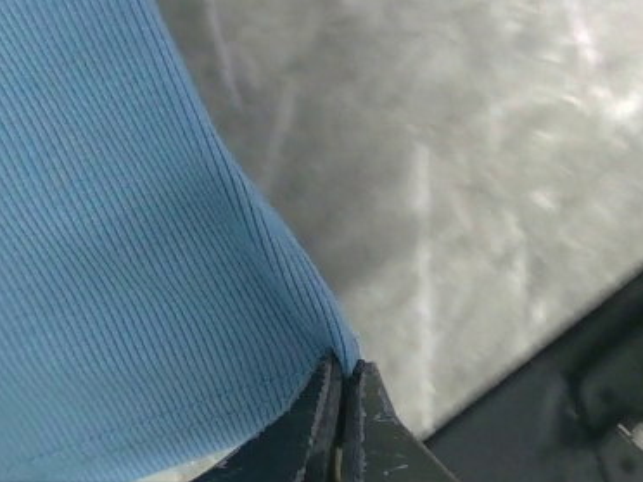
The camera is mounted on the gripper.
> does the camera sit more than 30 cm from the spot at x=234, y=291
No.
